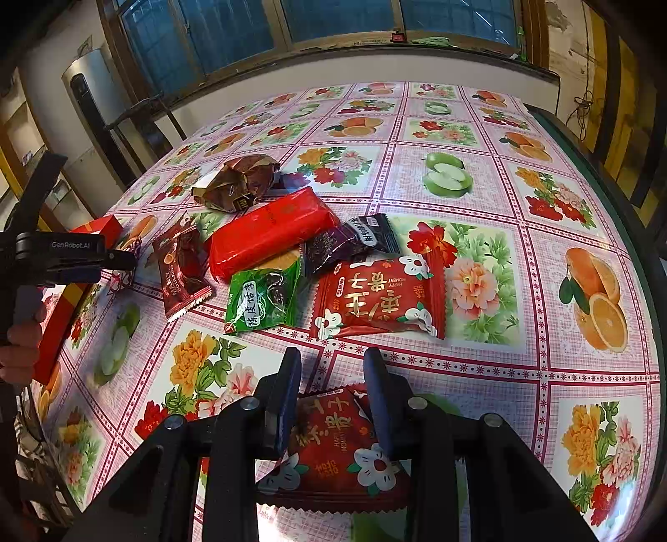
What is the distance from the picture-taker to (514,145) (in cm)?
24.3

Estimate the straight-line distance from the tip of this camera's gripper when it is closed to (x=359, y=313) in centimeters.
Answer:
2.7

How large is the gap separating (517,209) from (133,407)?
354mm

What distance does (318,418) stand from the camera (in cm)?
9.3

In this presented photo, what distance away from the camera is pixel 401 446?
61 mm

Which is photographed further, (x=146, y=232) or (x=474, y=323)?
(x=146, y=232)

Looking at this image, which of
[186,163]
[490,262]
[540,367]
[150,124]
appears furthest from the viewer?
[150,124]

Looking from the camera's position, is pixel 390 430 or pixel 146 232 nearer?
pixel 390 430

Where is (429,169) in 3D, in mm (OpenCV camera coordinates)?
(99, -117, 221)

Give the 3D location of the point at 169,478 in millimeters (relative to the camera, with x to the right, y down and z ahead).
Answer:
(-40, 48, 41)

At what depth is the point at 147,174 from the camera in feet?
1.377

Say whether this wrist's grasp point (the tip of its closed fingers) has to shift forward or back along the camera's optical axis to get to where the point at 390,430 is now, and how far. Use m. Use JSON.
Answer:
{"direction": "back", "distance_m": 0.062}

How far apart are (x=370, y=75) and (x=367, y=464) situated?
133.4 centimetres

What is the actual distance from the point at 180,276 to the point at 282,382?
138 millimetres

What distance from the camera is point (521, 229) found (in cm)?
16.0

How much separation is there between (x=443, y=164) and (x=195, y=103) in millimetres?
1626

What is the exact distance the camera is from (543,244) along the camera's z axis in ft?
0.488

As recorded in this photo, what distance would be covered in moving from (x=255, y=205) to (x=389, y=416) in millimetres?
224

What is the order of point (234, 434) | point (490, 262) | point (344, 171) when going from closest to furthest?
point (234, 434) → point (490, 262) → point (344, 171)

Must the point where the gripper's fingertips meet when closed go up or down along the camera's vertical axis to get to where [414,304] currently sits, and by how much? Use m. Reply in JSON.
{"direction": "up", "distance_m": 0.028}

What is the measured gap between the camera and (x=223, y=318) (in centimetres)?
16.7

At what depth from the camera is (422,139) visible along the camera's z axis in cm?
26.3

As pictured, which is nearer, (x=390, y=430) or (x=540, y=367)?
(x=390, y=430)

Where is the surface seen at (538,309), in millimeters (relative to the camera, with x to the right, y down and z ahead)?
(133, 14, 123)

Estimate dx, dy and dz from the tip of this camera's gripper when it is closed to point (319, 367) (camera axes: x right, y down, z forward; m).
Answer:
(-0.006, 0.007, 0.006)

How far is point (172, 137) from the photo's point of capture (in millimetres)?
1295
